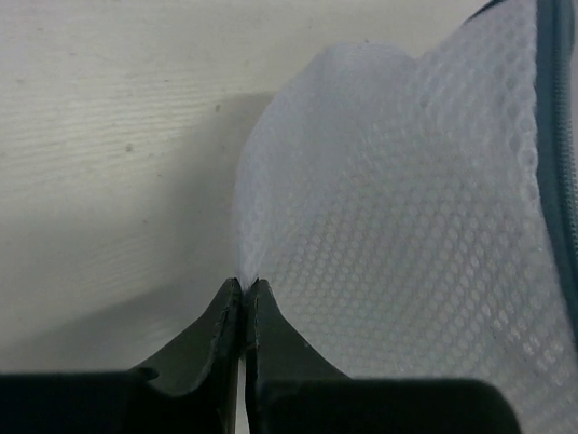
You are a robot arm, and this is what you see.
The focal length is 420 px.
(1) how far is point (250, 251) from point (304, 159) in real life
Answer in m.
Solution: 0.042 meters
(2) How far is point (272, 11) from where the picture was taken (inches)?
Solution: 8.0 inches
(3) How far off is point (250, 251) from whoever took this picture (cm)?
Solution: 16.3 centimeters
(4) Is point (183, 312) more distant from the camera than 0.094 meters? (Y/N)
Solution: Y
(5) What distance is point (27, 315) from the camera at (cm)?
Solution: 15.2 centimeters
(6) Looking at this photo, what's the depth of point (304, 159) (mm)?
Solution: 169 millimeters
